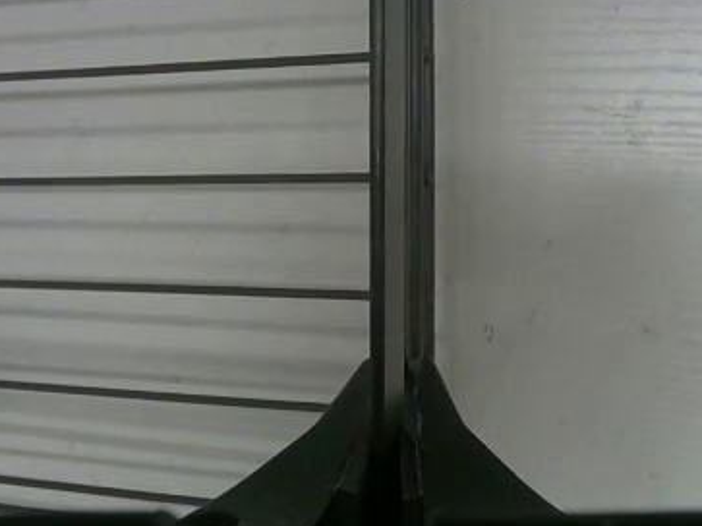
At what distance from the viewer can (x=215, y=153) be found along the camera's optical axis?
0.233 metres

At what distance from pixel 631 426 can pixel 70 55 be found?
201 millimetres

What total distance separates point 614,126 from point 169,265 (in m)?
0.138

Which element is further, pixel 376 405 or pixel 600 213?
pixel 600 213

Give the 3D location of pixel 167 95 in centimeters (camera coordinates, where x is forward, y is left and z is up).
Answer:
(23.7, 5.5, 5.0)

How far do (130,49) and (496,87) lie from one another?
4.44 inches

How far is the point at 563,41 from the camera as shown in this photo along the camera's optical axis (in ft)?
0.639

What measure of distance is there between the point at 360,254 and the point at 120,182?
0.080m

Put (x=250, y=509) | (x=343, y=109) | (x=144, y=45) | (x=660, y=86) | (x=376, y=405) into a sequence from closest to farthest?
(x=250, y=509), (x=376, y=405), (x=660, y=86), (x=343, y=109), (x=144, y=45)

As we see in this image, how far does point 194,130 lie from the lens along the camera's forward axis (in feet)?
0.769

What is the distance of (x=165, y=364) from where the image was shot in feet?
0.811

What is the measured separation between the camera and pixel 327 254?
22.4cm

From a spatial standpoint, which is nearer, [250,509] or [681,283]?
[250,509]

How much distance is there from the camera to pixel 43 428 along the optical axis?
10.51 inches

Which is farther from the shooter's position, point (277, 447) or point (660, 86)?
point (277, 447)

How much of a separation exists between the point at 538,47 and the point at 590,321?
74 mm

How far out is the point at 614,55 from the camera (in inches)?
7.51

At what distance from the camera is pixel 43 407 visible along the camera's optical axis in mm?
266

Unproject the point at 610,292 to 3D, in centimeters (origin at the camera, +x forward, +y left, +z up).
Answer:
(19.7, -6.9, -0.8)

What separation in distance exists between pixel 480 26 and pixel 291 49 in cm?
5.5

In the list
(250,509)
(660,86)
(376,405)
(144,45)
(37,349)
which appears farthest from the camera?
(37,349)

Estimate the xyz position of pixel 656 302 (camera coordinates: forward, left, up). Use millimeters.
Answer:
(193, -80, -10)

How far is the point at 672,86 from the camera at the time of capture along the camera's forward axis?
0.187m
